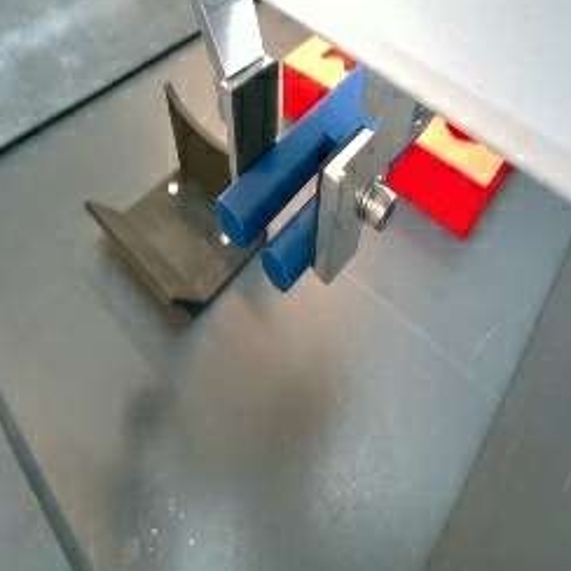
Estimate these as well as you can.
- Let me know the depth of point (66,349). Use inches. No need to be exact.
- about 11 in
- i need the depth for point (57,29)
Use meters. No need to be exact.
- about 0.43 m
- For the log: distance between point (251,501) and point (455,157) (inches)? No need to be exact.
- about 10 in
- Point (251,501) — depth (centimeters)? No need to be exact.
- about 23 cm
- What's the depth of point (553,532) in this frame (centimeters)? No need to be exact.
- about 18 cm
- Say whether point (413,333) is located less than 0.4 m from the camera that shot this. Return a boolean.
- true
